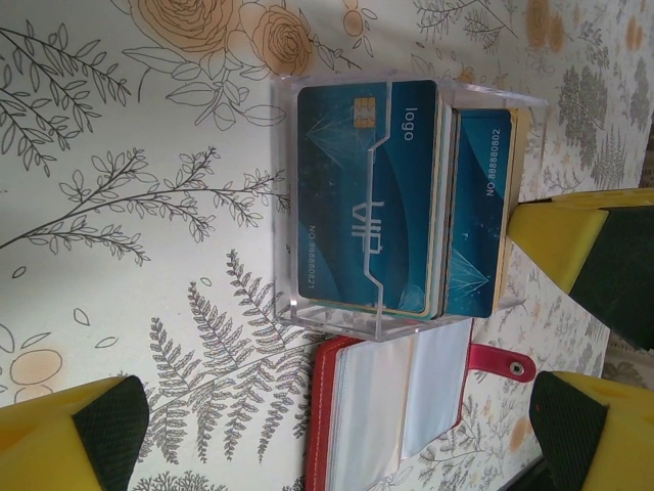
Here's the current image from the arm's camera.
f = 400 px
Query: the depth at the blue card seen at x=357, y=205?
Options: 106 mm | 73 mm | 154 mm
Result: 154 mm
Query: Could you check which is nearer to the camera, the open card holder seen at x=383, y=409 or the stand seen at x=288, y=194?
Options: the open card holder | the stand
Result: the stand
Query: Depth order question: does the spot at pixel x=520, y=369 come after the spot at pixel x=60, y=159 going away from the camera?
Options: Yes | No
Result: Yes
Query: Depth reading at the spot at pixel x=518, y=67?
Options: 652 mm | 301 mm
Result: 301 mm
Query: From this vantage point, how far off is the spot at pixel x=413, y=119?
Options: 141 mm | 248 mm | 80 mm
Result: 141 mm
Query: camera to the spot at pixel x=493, y=278 distance pls
Options: 103 mm | 172 mm
Result: 172 mm
Query: Can you tell if the spot at pixel x=306, y=306 is more than 300 mm away from the camera?
Options: Yes | No
Result: No
Query: Give the depth of the spot at pixel x=456, y=254 relative to the camera.
Options: 104 mm | 288 mm | 173 mm
Result: 173 mm
